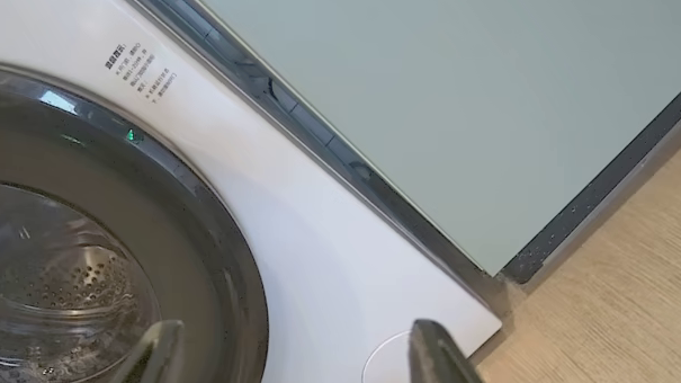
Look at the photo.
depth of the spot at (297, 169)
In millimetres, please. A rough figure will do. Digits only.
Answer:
506
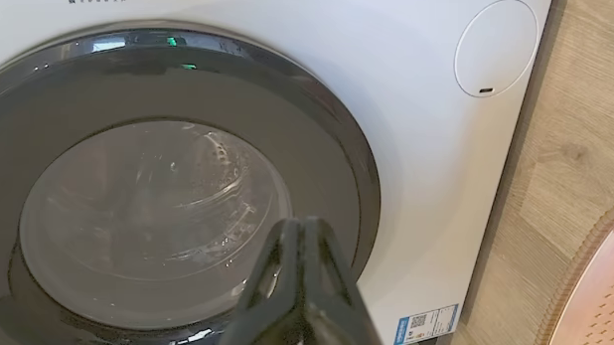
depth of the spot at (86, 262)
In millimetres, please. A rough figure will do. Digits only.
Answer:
569
